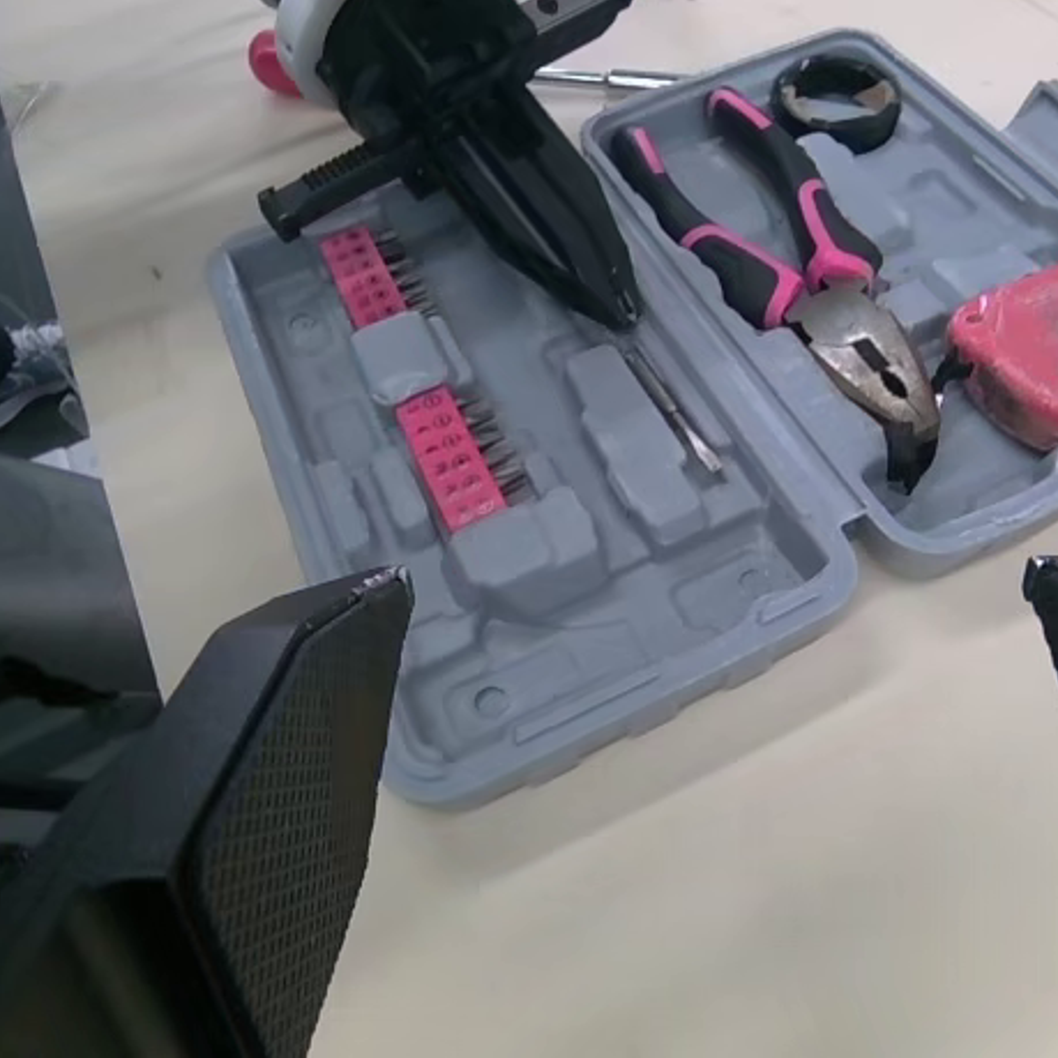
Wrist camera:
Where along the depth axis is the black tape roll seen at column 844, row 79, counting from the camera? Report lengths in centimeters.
Its depth is about 33.3 cm.
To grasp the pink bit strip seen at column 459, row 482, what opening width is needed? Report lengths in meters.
Probably around 0.016 m.
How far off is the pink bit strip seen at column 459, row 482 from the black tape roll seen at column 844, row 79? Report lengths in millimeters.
Roughly 218 mm in a straight line.
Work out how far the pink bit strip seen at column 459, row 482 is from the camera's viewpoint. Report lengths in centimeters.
Depth: 23.5 cm.
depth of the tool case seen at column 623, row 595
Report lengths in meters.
It's roughly 0.225 m from the lens.
